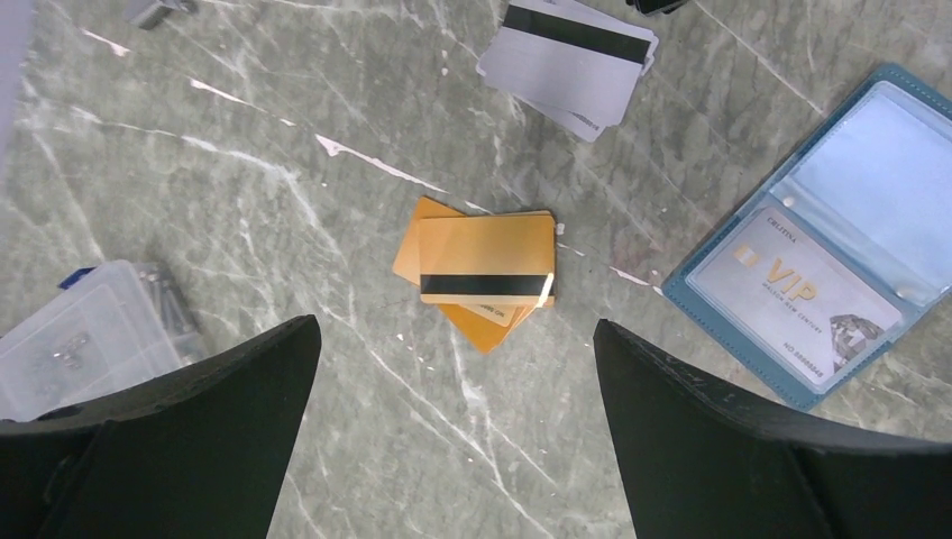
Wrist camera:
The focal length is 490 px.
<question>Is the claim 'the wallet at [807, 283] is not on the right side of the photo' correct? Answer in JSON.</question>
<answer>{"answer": "no"}</answer>
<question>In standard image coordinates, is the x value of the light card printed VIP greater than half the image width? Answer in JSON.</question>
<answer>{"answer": "yes"}</answer>
